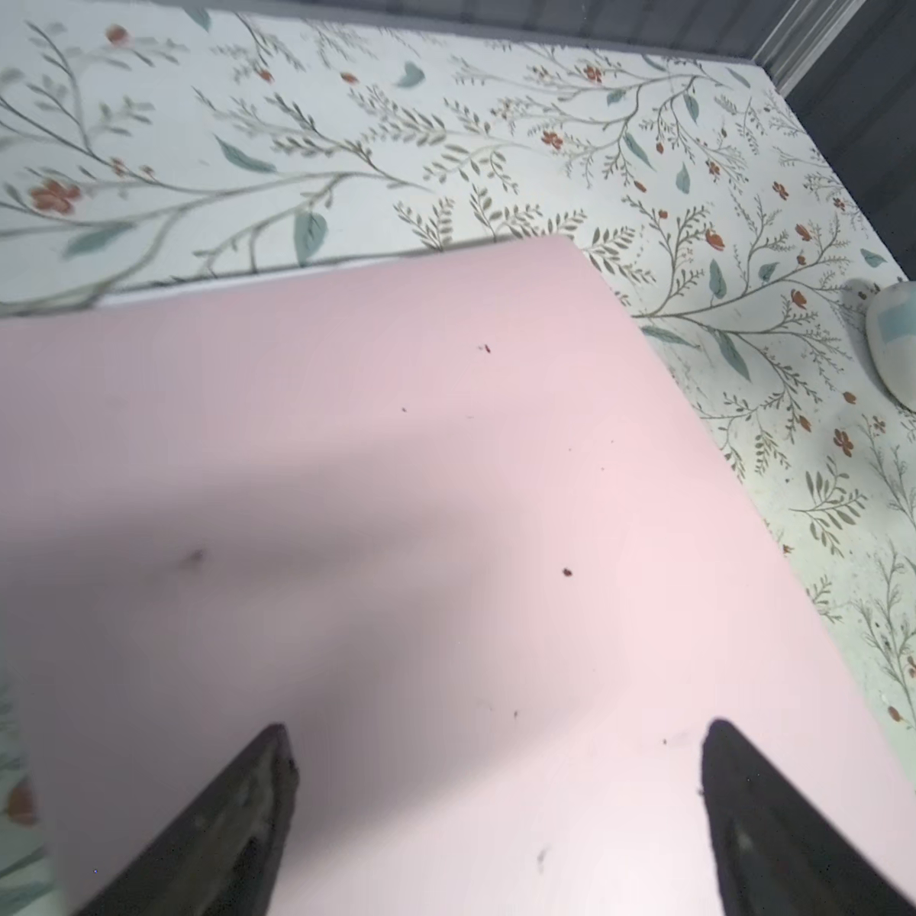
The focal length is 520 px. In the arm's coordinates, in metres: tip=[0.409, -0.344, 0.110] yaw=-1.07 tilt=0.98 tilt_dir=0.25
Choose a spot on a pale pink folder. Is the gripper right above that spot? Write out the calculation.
Pale pink folder: pixel (299, 482)
Going straight down, the gripper lands at: (397, 749)
Error right in the image ≈ -0.043 m
Error up in the image ≈ 0.082 m
Image right, in the arm's axes = (cos(yaw), sin(yaw)) = (cos(-1.07), sin(-1.07)) = (0.480, -0.877)
Image up, in the arm's axes = (-sin(yaw), cos(yaw)) = (0.877, 0.480)
Move = error right * image right + error up * image up = -0.043 * (0.480, -0.877) + 0.082 * (0.877, 0.480) = (0.051, 0.077) m
New position = tip + move = (0.409, -0.344) + (0.051, 0.077) = (0.460, -0.267) m
Distance to move = sqrt(0.051^2 + 0.077^2) = 0.092 m
Lined up (within 0.02 m)? 0.092 >= 0.02, so no
